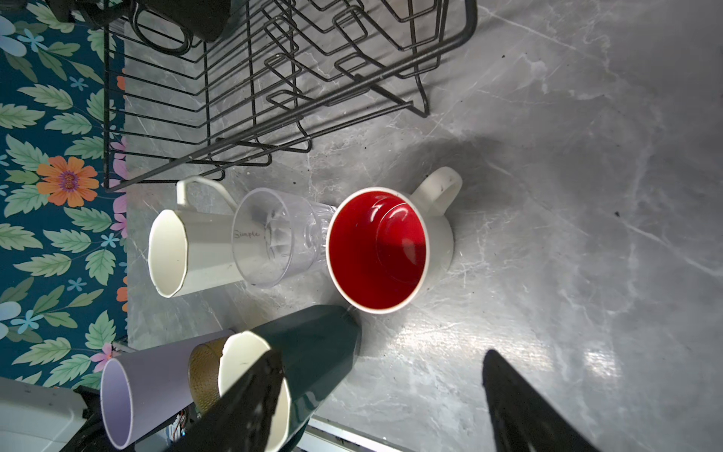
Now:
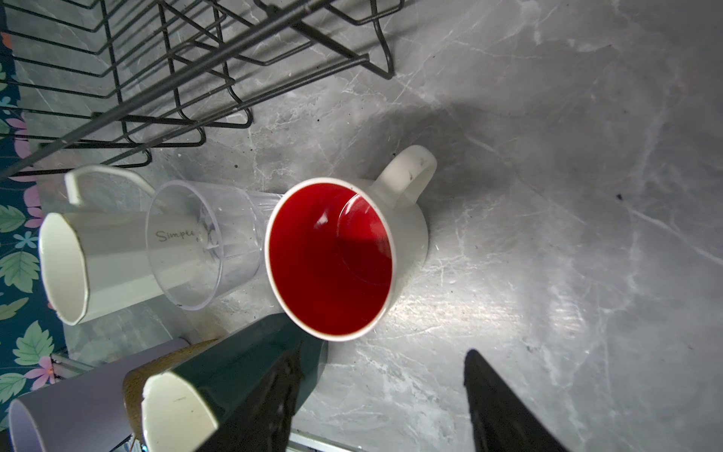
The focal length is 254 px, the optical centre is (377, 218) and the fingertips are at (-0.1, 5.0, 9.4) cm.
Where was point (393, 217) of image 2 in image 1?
[428, 221]
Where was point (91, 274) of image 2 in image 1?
[191, 257]
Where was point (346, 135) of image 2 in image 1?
[387, 159]
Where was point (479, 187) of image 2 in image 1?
[497, 204]
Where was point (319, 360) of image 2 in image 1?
[354, 350]
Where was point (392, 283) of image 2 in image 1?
[424, 274]
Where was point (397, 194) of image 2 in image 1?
[430, 204]
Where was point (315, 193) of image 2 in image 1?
[368, 200]
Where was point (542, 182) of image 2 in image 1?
[550, 200]
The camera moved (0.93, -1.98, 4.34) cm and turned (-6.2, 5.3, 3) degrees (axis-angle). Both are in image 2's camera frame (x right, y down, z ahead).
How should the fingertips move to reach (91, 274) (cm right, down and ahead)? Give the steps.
In image 1: (191, 257)
Lens distortion: small
Without the rotation = (191, 257) rotated by (6.2, -5.3, -3) degrees = (157, 242)
Disparity in x = 157 - 91 = 66 px
Pixels from centre = 157 - 377 = -220 px
Depth = (focal length × move right - pixels from centre × move ahead) / disparity = (254 × 0.93 - (-220) × 4.34) / 66 = (236.22 - (-954.8)) / 66 = 1191.02 / 66 = 18.0 cm
Right of the camera ≈ -20.4 cm
Down from the camera ≈ 3.8 cm
From the fingertips = (right, down, depth) - fingertips = (-20.4, 3.8, 18.0) - (-0.1, 5.0, 9.4) = (-20.3, -1.2, 8.6) cm
Would the fingertips close on that exact spot? no
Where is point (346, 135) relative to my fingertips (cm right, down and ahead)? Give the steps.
In image 1: (387, 159)
Lens distortion: small, but non-square pixels can throw off triangulation
Estimated depth ≈ 21.4 cm
Right of the camera ≈ -2.7 cm
Down from the camera ≈ -6.6 cm
From the fingertips = (right, down, depth) - fingertips = (-2.7, -6.6, 21.4) - (-0.1, 5.0, 9.4) = (-2.6, -11.6, 12.0) cm
Would the fingertips close on that exact spot? no
